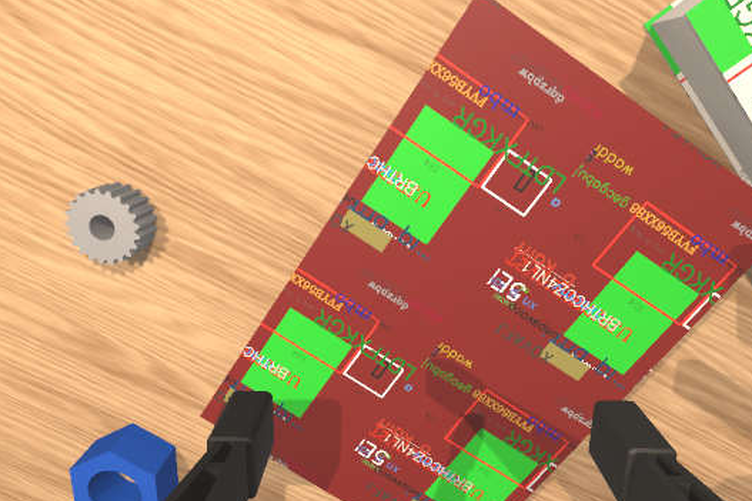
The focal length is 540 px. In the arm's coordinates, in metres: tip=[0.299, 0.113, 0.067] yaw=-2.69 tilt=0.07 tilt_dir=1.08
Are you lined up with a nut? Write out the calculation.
Nut: pixel (117, 491)
Going straight down, the gripper lands at: (425, 282)
Error right in the image ≈ -0.138 m
Error up in the image ≈ -0.118 m
Image right, in the arm's axes = (cos(yaw), sin(yaw)) = (cos(-2.69), sin(-2.69)) = (-0.900, -0.436)
Image up, in the arm's axes = (-sin(yaw), cos(yaw)) = (0.436, -0.900)
Move = error right · image right + error up · image up = -0.138 · (-0.900, -0.436) + (-0.118) · (0.436, -0.900) = (0.073, 0.166) m
Goal = tip + move = (0.299, 0.113) + (0.073, 0.166) = (0.372, 0.279) m
Length of the move = √(0.073² + 0.166²) = 0.181 m
Lined up (within 0.02 m)? 0.181 ≥ 0.02, so no
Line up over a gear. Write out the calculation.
Gear: pixel (100, 230)
Going straight down, the gripper lands at: (425, 282)
Error right in the image ≈ -0.128 m
Error up in the image ≈ 0.010 m
Image right, in the arm's axes = (cos(yaw), sin(yaw)) = (cos(-2.69), sin(-2.69)) = (-0.900, -0.436)
Image up, in the arm's axes = (-sin(yaw), cos(yaw)) = (0.436, -0.900)
Move = error right · image right + error up · image up = -0.128 · (-0.900, -0.436) + 0.010 · (0.436, -0.900) = (0.120, 0.047) m
Goal = tip + move = (0.299, 0.113) + (0.120, 0.047) = (0.419, 0.160) m
Length of the move = √(0.120² + 0.047²) = 0.129 m
Already lined up (within 0.02 m)? 0.129 ≥ 0.02, so no
